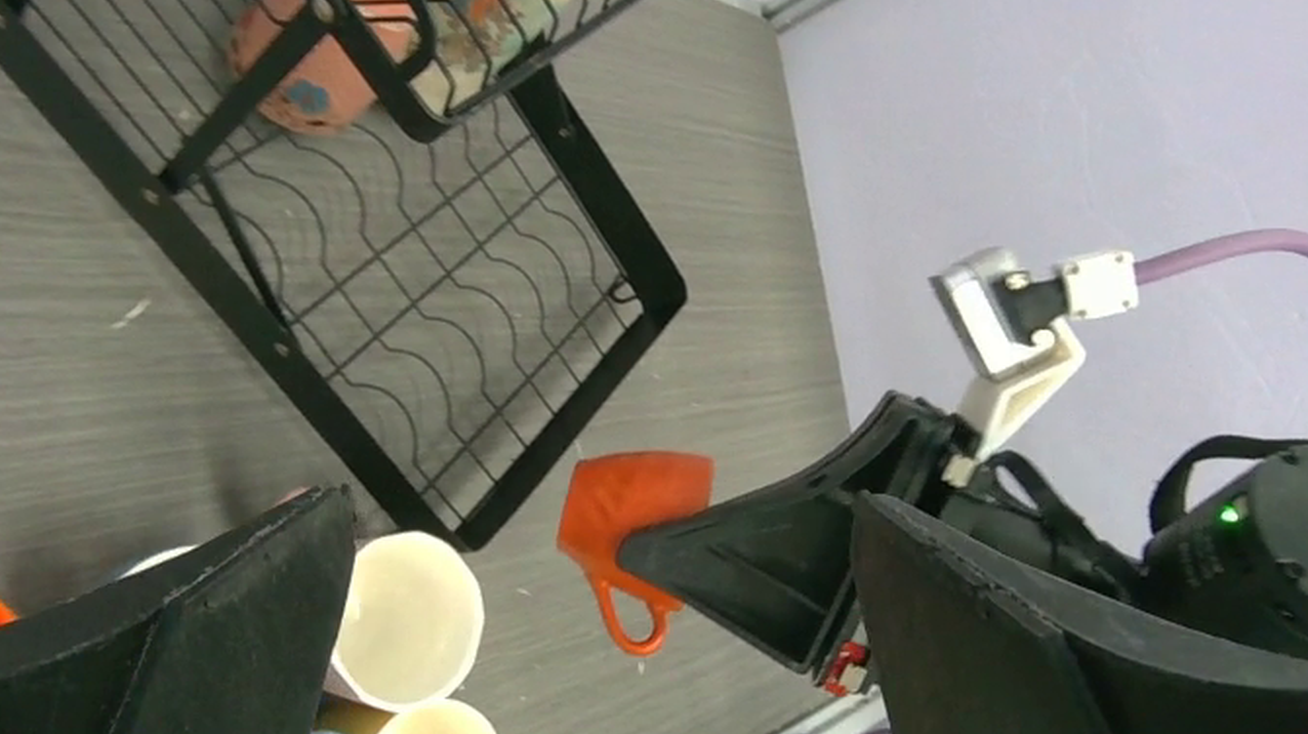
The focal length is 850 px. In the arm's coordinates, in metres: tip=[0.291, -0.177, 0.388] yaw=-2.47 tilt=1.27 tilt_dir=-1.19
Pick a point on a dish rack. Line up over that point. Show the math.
Dish rack: pixel (440, 282)
Spot straight below the gripper: (98, 601)
Offset right in the picture ≈ 0.160 m
Offset up in the picture ≈ 0.210 m
Picture right, in the arm's axes = (cos(yaw), sin(yaw)) = (cos(-2.47), sin(-2.47)) = (-0.783, -0.622)
Picture up, in the arm's axes = (-sin(yaw), cos(yaw)) = (0.622, -0.783)
Move = offset right · picture right + offset up · picture up = 0.160 · (-0.783, -0.622) + 0.210 · (0.622, -0.783) = (0.005, -0.264) m
Goal = tip + move = (0.291, -0.177) + (0.005, -0.264) = (0.296, -0.441) m
Distance to move = √(0.005² + (-0.264)²) = 0.264 m
Already lined up (within 0.02 m)? 0.264 ≥ 0.02, so no
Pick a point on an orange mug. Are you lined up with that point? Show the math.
Orange mug: pixel (635, 489)
Spot straight below the gripper: (98, 601)
Offset right in the picture ≈ 0.125 m
Offset up in the picture ≈ 0.037 m
Picture right, in the arm's axes = (cos(yaw), sin(yaw)) = (cos(-2.47), sin(-2.47)) = (-0.783, -0.622)
Picture up, in the arm's axes = (-sin(yaw), cos(yaw)) = (0.622, -0.783)
Move = offset right · picture right + offset up · picture up = 0.125 · (-0.783, -0.622) + 0.037 · (0.622, -0.783) = (-0.075, -0.107) m
Goal = tip + move = (0.291, -0.177) + (-0.075, -0.107) = (0.216, -0.284) m
Distance to move = √((-0.075)² + (-0.107)²) = 0.131 m
Lined up (within 0.02 m)? 0.131 ≥ 0.02, so no
